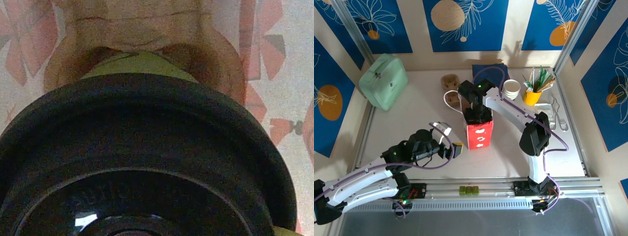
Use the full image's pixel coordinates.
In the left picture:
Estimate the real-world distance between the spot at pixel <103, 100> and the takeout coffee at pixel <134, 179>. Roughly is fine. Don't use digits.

Two centimetres

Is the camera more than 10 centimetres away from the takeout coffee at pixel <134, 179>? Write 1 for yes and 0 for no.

0

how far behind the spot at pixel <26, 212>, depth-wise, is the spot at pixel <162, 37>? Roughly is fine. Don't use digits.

Nine centimetres

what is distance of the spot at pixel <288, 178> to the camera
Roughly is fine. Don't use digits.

Nine centimetres

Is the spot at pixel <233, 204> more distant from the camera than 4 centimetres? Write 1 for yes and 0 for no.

1

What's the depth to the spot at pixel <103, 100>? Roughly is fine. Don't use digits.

Seven centimetres

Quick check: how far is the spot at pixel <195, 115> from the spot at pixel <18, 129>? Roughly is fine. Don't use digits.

Four centimetres

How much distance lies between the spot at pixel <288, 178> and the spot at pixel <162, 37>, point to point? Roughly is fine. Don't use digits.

Nine centimetres

